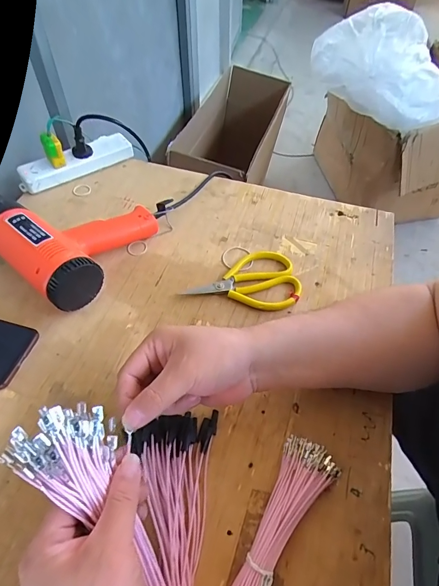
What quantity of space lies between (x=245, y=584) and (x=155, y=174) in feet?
1.894

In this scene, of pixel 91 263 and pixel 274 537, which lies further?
pixel 91 263

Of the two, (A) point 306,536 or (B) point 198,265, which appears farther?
(B) point 198,265

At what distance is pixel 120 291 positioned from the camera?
0.485 m

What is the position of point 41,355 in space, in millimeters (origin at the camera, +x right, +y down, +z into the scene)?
(-210, 74, 426)

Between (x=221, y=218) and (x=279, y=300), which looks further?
(x=221, y=218)

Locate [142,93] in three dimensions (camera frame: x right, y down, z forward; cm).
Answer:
(-21.4, -55.5, 100.8)

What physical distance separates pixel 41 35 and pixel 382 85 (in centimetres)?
101.1

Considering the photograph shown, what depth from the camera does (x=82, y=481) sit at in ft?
0.843

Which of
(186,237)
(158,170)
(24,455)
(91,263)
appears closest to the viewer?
(24,455)

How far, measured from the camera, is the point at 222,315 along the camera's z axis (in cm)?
47.4

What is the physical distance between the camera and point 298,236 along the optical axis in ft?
1.838

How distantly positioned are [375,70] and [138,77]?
717 millimetres

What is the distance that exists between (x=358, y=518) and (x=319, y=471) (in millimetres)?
58

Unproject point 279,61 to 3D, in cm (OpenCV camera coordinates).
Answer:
(36.6, -140.5, 219.5)

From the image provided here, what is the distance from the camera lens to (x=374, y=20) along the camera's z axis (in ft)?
3.440

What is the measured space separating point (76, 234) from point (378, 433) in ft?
1.433

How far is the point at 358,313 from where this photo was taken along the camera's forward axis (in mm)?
378

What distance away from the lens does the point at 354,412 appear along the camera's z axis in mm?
399

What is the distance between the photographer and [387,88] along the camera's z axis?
3.699 feet

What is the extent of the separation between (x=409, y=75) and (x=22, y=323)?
130.4cm

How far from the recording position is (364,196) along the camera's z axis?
4.898ft

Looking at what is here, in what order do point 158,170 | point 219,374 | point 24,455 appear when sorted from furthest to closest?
point 158,170
point 219,374
point 24,455
